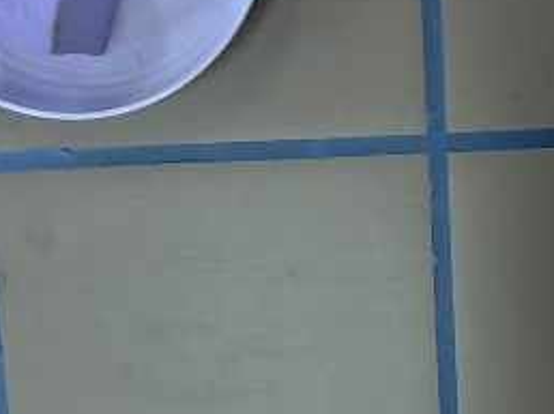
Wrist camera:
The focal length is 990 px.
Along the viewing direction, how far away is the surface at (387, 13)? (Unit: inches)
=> about 19.4 inches
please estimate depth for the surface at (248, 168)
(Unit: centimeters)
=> about 51.8 centimeters
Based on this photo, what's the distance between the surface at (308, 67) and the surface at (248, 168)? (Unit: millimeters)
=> about 60 millimeters
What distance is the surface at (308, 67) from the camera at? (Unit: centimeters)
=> about 50.5 centimeters
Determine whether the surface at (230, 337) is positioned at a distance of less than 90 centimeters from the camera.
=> yes
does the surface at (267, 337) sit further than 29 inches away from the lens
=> no
